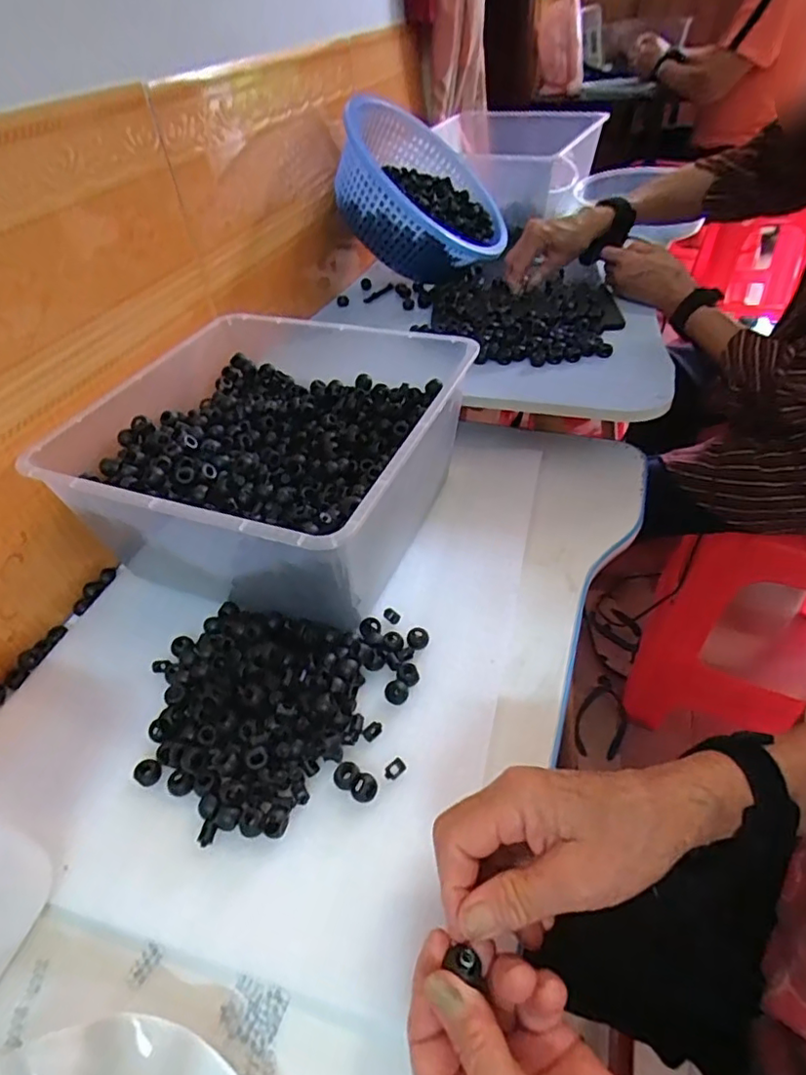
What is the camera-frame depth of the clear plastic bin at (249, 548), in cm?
54.7
